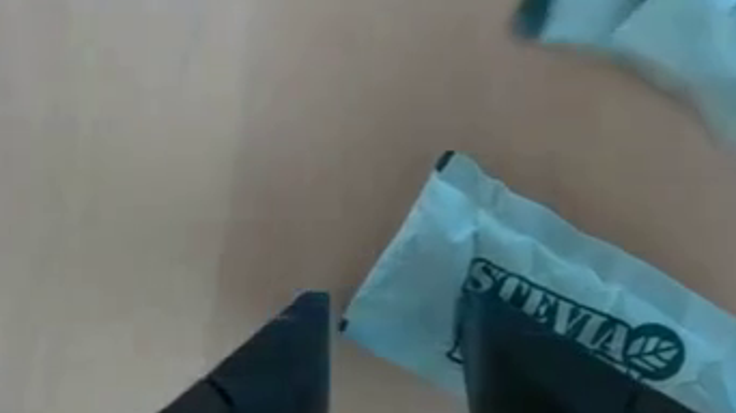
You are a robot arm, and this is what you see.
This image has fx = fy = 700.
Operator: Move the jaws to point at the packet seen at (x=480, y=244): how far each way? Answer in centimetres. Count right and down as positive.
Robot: [1.5, -1.5]
